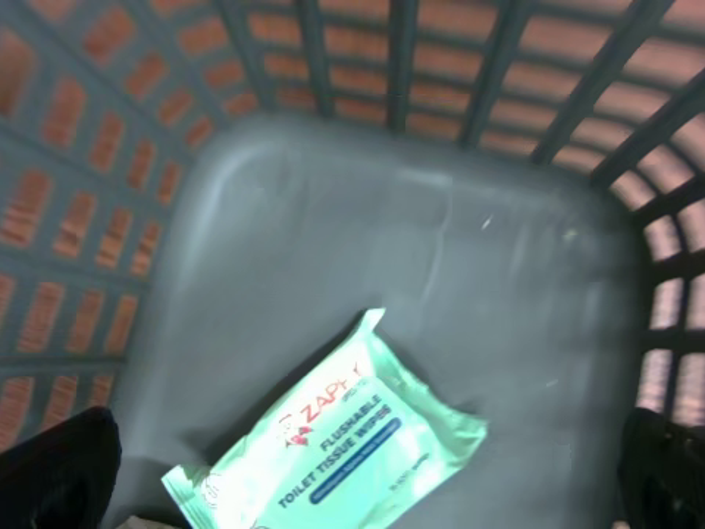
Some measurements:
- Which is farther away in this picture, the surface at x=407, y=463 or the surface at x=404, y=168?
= surface at x=404, y=168
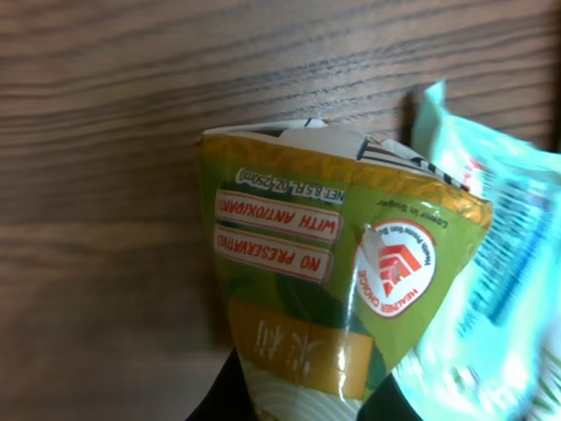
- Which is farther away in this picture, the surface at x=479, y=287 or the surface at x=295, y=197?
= surface at x=479, y=287
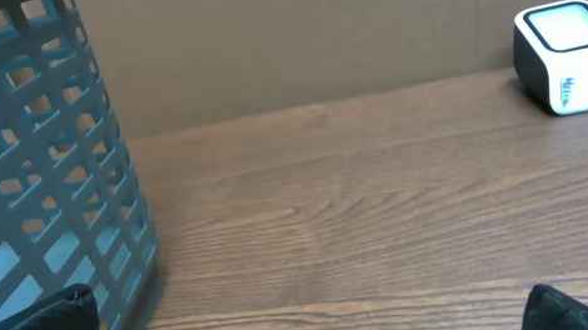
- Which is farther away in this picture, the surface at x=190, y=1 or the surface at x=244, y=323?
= surface at x=190, y=1
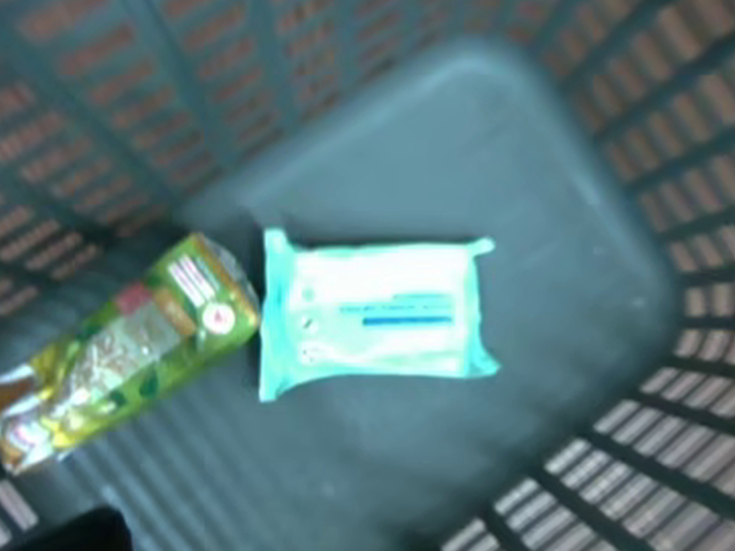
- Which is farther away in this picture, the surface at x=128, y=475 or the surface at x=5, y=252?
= surface at x=128, y=475
